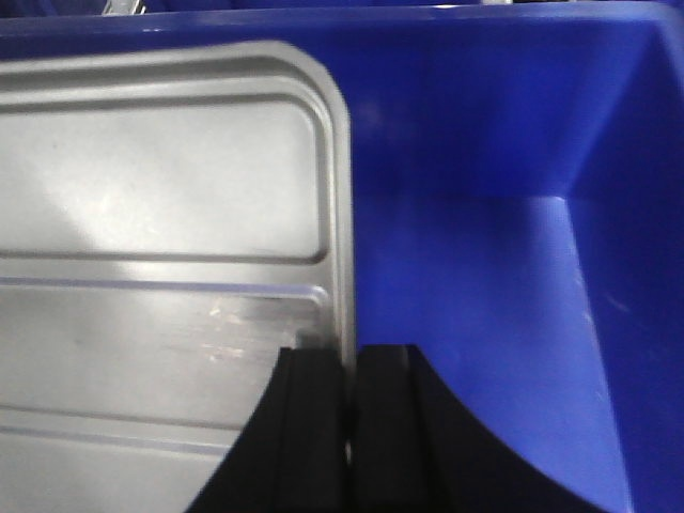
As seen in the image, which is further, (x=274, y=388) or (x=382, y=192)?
(x=382, y=192)

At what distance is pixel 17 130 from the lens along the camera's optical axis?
0.480ft

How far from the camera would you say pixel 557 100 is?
32.9 centimetres

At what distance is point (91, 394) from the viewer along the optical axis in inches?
6.05

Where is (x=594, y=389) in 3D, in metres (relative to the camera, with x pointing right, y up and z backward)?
(0.162, -0.097, -0.342)

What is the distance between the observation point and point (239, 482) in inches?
2.85

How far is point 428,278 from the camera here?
1.276 feet

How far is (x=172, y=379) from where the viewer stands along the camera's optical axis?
0.15 meters

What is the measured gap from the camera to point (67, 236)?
0.498 feet

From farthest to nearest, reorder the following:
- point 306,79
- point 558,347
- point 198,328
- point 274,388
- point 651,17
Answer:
point 558,347, point 651,17, point 198,328, point 306,79, point 274,388

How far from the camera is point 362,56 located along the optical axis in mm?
304

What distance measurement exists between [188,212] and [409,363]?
0.07 m

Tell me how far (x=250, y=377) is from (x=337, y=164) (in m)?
0.06

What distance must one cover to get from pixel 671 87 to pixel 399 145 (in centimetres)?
16.4

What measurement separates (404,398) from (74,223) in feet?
0.35

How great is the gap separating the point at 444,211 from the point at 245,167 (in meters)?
0.30

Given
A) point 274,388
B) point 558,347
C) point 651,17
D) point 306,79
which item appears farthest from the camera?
point 558,347

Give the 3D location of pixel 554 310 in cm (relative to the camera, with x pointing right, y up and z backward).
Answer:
(14.8, -5.0, -37.1)

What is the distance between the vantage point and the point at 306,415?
0.293 ft

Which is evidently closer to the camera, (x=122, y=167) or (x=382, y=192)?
(x=122, y=167)

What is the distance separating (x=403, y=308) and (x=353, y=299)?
26.0 centimetres

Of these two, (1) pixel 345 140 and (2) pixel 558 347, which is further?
(2) pixel 558 347

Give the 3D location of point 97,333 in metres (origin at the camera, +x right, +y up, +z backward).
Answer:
(-0.070, -0.027, -0.153)
